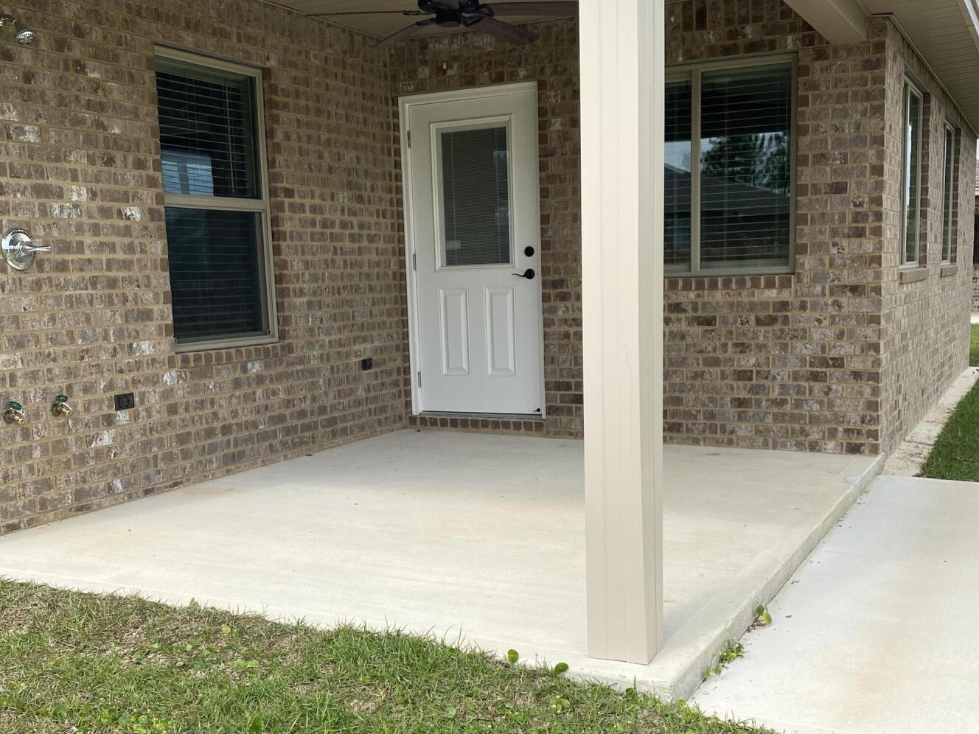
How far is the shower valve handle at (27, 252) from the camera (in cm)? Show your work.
Opposite edges: (8, 267), (42, 242)
Physical size ≈ 17.8 cm
Size in the image = √((42 − 8)² + (267 − 242)²) = 42 px
Focal length ≈ 1110 px
Depth = focal length × physical size / size in the image = 1110 × 17.8 / 42 = 470.4 cm
